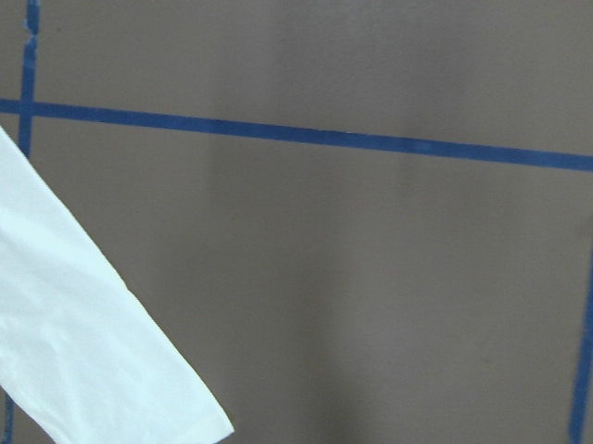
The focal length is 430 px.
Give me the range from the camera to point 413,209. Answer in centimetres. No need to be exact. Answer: 29cm
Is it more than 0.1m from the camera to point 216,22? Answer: yes
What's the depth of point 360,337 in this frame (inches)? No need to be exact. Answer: 12in
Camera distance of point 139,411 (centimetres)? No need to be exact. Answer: 31cm
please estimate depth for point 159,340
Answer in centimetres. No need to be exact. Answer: 31cm
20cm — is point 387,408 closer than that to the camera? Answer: no
